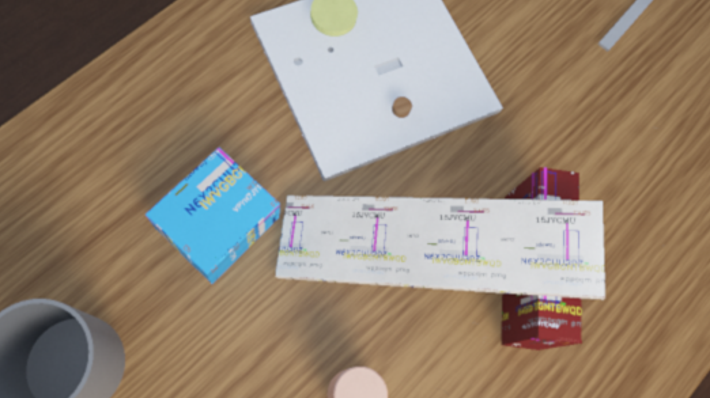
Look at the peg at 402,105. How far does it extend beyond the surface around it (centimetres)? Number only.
0.9
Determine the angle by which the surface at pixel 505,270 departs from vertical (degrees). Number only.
68
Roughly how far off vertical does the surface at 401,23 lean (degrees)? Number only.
90
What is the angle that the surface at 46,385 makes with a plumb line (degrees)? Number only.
90
